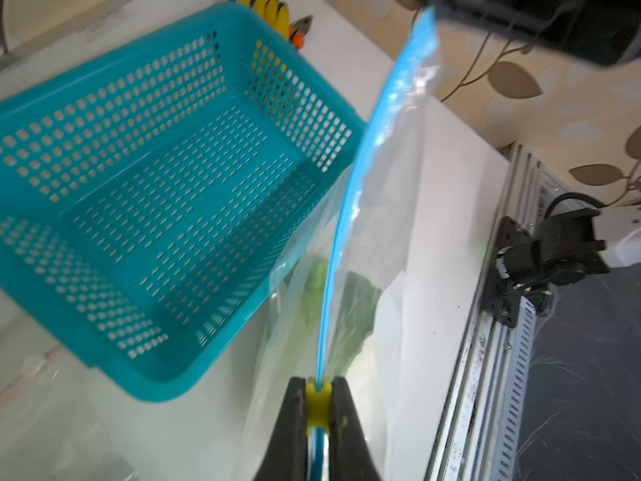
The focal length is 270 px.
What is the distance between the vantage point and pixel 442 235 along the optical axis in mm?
473

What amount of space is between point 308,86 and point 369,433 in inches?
16.17

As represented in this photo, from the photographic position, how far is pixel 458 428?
0.379m

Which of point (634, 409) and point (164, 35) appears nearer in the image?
point (164, 35)

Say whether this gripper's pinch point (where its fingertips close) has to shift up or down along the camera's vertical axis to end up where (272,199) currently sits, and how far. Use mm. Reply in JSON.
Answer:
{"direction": "up", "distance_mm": 106}

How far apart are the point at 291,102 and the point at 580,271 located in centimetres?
45.8

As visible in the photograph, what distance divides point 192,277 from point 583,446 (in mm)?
654

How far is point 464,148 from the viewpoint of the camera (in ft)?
1.835

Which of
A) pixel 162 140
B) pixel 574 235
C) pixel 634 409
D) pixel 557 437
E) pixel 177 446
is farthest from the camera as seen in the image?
pixel 634 409

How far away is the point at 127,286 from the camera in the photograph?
29.6 cm

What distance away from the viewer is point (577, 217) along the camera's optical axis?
384mm

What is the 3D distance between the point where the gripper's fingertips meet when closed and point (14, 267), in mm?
243

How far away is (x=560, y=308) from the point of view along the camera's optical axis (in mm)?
516

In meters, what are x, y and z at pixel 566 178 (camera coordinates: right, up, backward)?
(0.584, 0.138, -0.640)

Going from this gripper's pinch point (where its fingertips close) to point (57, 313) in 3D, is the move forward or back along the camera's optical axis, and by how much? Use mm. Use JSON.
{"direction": "forward", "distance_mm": 97}

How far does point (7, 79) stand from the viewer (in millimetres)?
328

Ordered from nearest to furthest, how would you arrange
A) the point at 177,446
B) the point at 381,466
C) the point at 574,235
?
1. the point at 177,446
2. the point at 381,466
3. the point at 574,235

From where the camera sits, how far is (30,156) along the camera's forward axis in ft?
0.802

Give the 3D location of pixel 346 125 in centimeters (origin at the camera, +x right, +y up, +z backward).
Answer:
(3.4, 14.1, -35.1)

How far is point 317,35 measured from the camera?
0.511 meters

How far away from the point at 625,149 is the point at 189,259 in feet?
2.725

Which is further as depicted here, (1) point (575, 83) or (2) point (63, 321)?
(1) point (575, 83)

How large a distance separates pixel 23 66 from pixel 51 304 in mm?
344

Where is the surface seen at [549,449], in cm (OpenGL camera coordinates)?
(35.5, -30.3, -41.7)

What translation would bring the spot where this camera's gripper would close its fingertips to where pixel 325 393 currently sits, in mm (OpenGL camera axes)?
(2, 5, 10)

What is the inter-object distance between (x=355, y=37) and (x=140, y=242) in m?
0.536

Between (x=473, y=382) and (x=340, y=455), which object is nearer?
(x=340, y=455)
